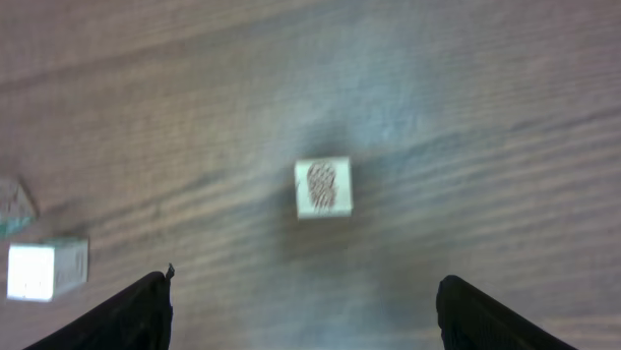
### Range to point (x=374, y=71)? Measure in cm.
I'd estimate 20.6 cm.

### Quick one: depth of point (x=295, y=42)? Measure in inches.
I'd estimate 8.3 in.

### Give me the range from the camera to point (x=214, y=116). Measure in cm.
I'd say 21.8 cm.

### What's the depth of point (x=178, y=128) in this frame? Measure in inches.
That's 8.7 in.

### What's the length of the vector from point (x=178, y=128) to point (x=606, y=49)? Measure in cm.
It's about 26.8 cm.

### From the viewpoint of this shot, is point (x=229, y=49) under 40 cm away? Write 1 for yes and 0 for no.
1

